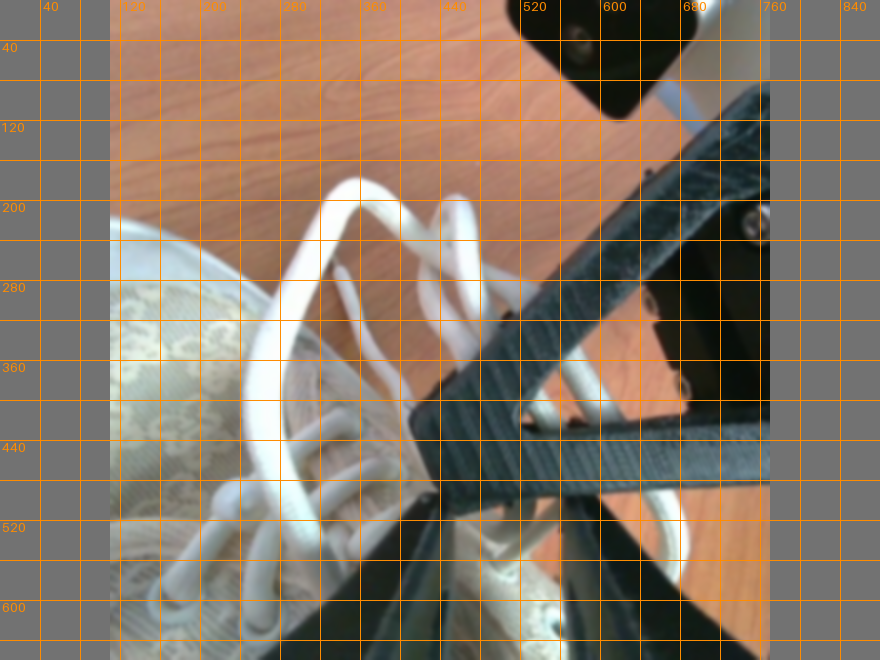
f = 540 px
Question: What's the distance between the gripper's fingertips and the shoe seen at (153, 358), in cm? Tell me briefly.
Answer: From the end effector fingertips to the shoe seen at (153, 358) it is 8.8cm.

